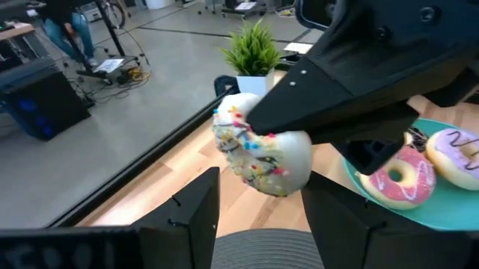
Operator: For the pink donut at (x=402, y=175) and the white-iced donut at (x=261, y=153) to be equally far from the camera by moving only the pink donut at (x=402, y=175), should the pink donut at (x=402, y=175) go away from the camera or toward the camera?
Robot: Toward the camera
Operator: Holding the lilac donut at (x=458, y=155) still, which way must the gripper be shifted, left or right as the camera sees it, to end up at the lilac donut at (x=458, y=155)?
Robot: Right
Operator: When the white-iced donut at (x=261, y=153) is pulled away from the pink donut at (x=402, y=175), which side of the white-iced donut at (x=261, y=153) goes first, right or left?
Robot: Left
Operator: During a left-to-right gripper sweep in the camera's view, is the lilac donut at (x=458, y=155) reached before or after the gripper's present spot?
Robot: After
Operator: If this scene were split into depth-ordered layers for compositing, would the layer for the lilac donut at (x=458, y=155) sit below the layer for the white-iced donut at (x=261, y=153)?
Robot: Yes
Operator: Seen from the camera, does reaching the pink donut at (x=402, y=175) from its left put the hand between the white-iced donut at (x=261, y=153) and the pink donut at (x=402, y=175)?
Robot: Yes
